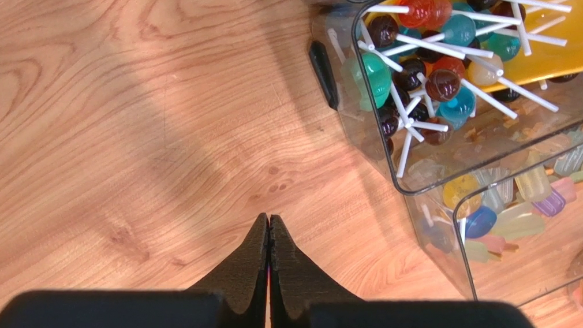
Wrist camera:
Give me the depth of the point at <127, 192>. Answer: 196 mm
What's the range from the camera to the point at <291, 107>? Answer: 198 mm
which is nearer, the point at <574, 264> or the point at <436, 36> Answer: the point at <436, 36>
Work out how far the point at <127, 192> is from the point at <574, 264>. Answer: 309 mm
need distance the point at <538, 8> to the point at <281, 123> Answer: 134 mm
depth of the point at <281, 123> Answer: 200 mm
